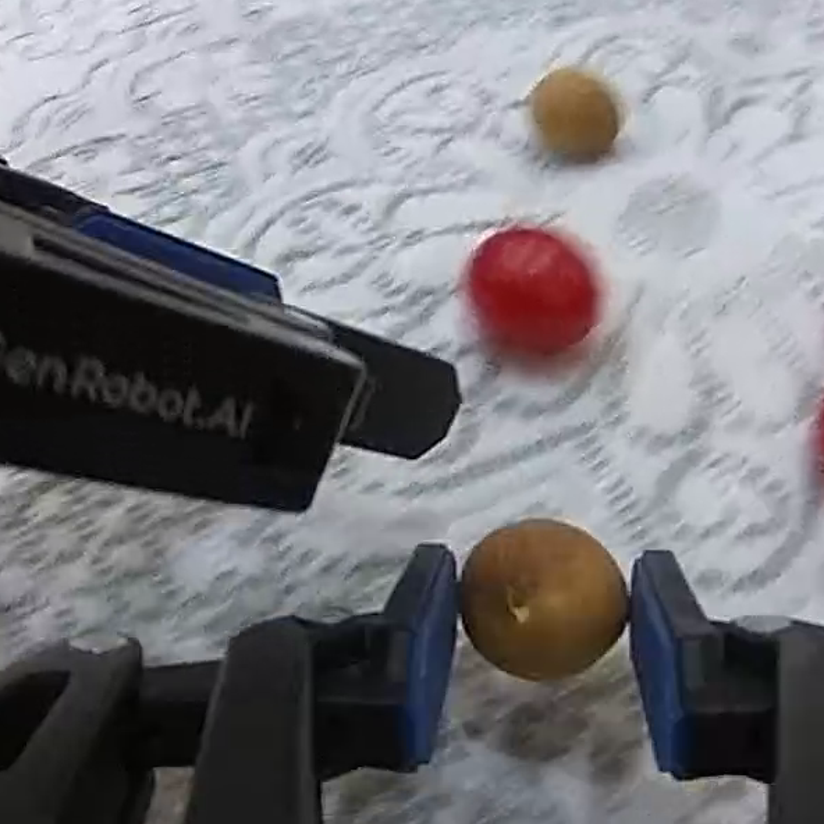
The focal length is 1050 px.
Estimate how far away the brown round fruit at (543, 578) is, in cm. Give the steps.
Real size ≈ 2.4 cm
Edge pixels: (543, 518), (543, 682)
Size in the image = 682 − 518 = 164 px
Depth = focal length × real size ÷ size in the image = 1050 × 2.4 ÷ 164 = 15.4 cm
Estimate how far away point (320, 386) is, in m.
0.116
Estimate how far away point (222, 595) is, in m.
0.196
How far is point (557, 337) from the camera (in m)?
0.236
